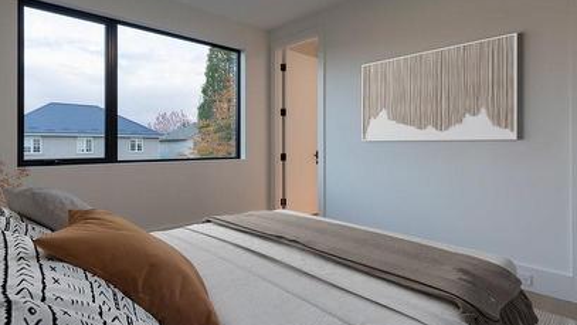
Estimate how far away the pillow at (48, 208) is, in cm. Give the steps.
Edges: (5, 193), (91, 208)
Actual size ≈ 33.8 cm
Apparent size = √((91 − 5)² + (208 − 193)²) = 87 px
Focal length ≈ 340 px
Depth = focal length × actual size / apparent size = 340 × 33.8 / 87 = 132.1 cm
